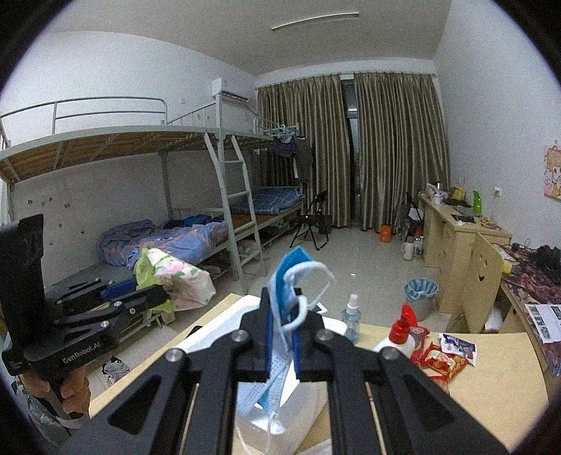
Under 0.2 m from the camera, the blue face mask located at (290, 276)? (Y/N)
Y
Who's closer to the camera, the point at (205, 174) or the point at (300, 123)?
The point at (205, 174)
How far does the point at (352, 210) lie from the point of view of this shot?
3.69 m
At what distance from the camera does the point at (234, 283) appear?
2.10 m
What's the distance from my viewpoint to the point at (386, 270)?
2.14 m
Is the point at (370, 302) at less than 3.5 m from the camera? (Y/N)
Y
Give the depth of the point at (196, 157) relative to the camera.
2.66 m
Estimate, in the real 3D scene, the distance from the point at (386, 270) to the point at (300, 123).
2.78 m
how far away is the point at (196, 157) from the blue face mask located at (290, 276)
3.03 m
